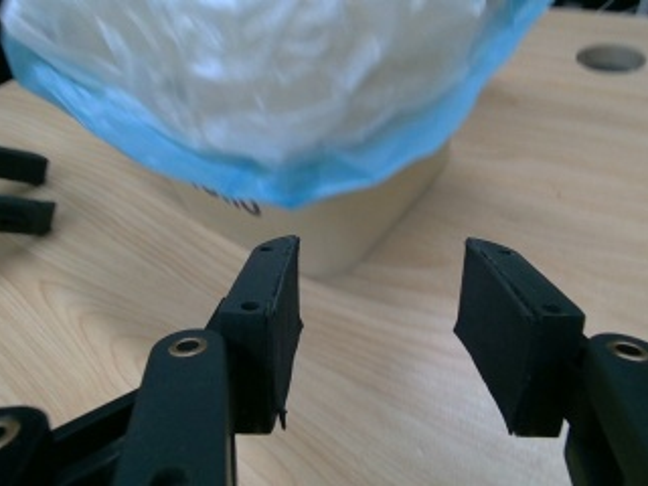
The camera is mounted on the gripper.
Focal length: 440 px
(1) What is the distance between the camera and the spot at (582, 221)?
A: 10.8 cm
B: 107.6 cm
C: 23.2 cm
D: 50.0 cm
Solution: C
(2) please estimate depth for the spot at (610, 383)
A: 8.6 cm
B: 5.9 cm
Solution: B
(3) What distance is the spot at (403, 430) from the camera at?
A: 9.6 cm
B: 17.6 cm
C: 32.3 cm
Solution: B
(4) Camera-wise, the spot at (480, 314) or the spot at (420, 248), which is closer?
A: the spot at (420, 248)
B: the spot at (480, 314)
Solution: B
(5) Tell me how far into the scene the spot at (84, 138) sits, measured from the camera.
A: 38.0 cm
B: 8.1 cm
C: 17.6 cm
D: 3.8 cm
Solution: A
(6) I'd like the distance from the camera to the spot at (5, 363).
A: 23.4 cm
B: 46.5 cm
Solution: A
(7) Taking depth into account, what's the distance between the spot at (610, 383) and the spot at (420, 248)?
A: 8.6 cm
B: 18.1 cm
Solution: B
